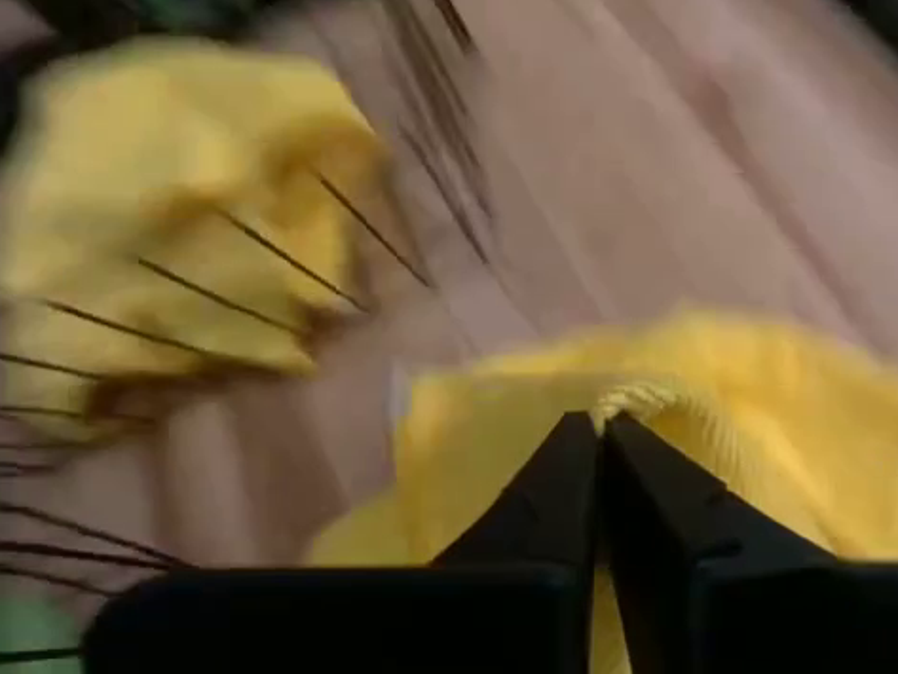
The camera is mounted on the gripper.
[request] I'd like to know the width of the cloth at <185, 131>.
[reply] about 6.6 inches
